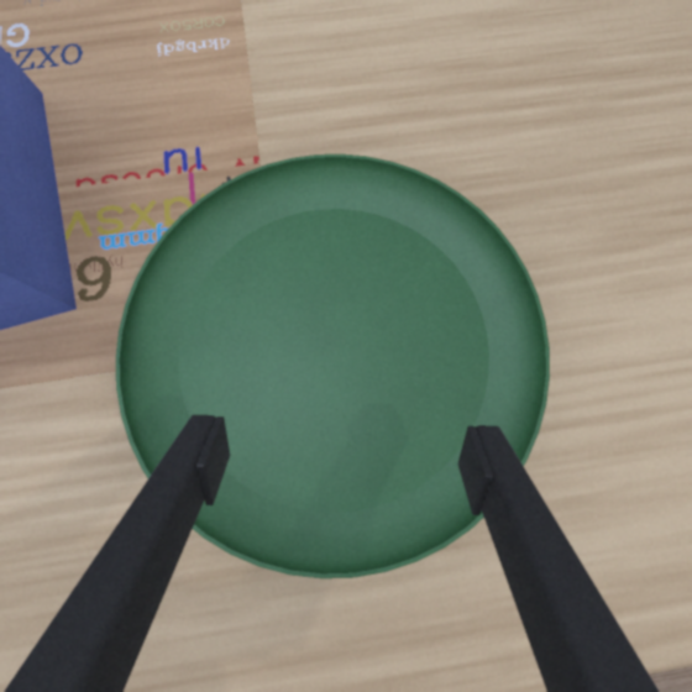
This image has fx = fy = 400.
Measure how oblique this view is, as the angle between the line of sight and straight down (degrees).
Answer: roughly 13 degrees
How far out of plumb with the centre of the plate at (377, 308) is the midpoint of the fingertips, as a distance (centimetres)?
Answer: roughly 3.8 centimeters
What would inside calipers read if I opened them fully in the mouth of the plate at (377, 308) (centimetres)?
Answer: roughly 16.5 centimeters
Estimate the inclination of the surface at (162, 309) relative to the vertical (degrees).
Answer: roughly 67 degrees
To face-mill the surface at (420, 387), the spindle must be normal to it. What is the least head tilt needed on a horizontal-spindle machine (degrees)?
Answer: roughly 90 degrees
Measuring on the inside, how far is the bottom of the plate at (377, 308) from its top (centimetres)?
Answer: roughly 1.3 centimeters
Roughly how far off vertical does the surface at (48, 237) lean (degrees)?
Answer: roughly 0 degrees
